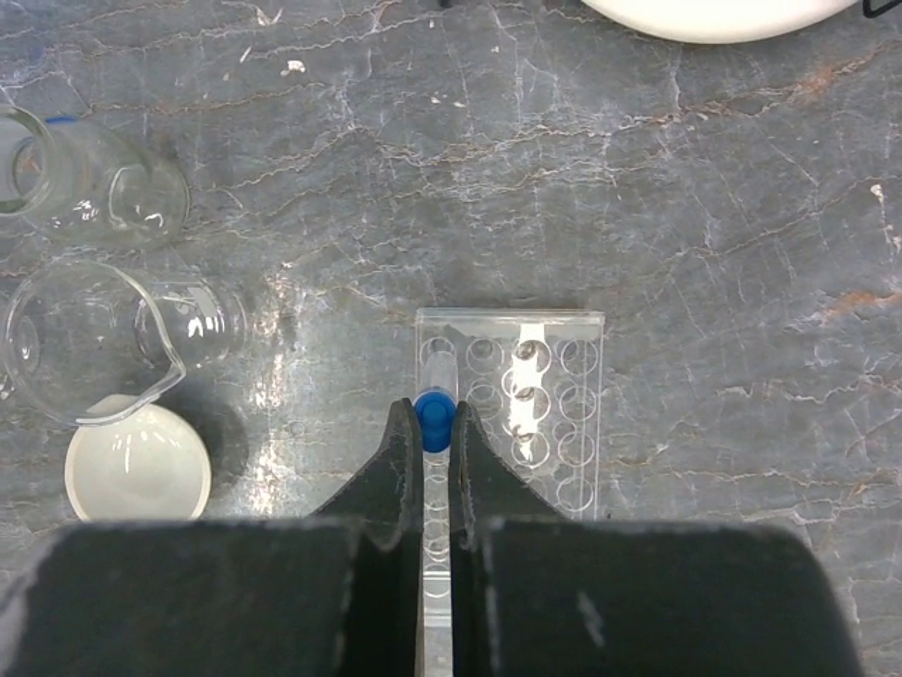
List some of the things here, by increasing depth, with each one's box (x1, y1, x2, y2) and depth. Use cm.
1. glass beaker: [0, 106, 189, 248], 18.5 cm
2. small white bowl: [65, 405, 211, 520], 24.6 cm
3. glass beaker: [0, 262, 247, 426], 25.6 cm

